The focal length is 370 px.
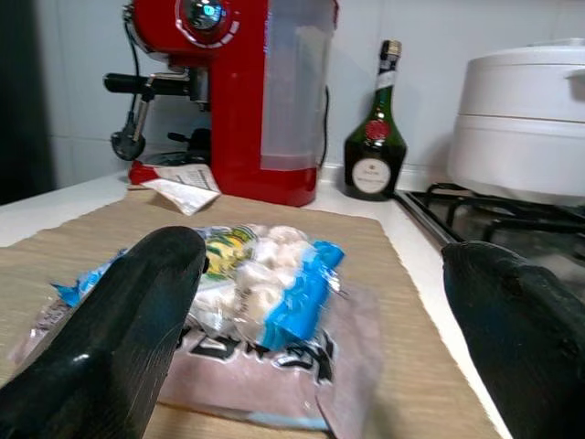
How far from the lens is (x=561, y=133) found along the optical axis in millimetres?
401

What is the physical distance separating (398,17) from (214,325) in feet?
1.969

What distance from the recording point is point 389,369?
17.4 cm

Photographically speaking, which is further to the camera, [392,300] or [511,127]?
[511,127]

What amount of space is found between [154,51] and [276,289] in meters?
0.404

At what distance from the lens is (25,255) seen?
0.871 ft

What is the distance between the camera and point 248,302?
0.502 ft

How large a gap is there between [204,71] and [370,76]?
28.4cm

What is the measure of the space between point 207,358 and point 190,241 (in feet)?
0.231

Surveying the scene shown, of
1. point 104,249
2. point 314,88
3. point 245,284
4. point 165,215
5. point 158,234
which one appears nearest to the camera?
point 158,234

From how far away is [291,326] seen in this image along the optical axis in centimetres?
13.5

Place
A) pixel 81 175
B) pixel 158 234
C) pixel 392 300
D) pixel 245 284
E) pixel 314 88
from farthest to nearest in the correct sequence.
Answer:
pixel 81 175, pixel 314 88, pixel 392 300, pixel 245 284, pixel 158 234

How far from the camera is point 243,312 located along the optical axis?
0.150 metres

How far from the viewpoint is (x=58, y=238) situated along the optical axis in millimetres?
302

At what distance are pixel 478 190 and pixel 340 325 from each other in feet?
1.179

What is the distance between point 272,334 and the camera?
0.139 m

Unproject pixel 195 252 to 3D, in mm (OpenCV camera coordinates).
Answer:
(-25, 10, 94)

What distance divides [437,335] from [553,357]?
16.6 centimetres

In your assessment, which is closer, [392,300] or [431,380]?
[431,380]

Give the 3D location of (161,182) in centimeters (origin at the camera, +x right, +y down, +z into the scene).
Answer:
(-15.8, -3.9, 44.0)

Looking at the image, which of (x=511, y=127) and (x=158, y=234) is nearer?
(x=158, y=234)

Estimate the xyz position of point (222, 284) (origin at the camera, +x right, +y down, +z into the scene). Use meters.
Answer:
(-0.031, 0.030, 0.159)

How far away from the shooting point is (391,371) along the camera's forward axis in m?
0.173
